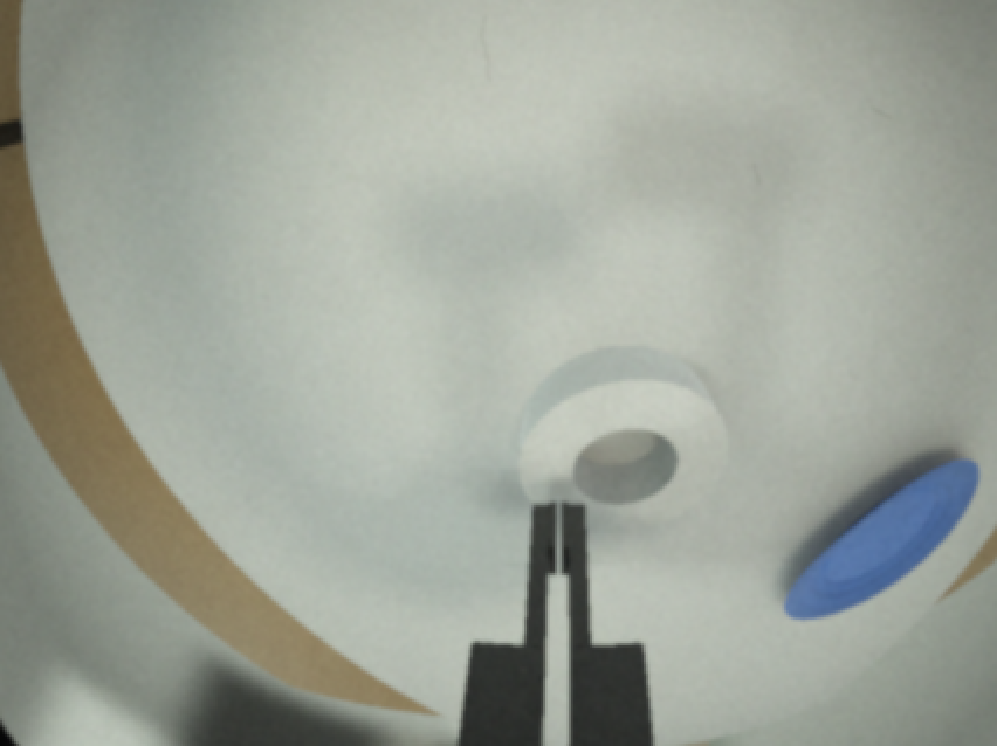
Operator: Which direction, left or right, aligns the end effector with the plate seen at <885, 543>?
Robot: right
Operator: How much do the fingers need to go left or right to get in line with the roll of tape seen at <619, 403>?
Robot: 0.015m to the right
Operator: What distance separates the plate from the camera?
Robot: 0.181m
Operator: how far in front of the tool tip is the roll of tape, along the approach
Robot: 0.013m
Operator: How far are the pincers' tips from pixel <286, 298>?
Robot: 0.107m
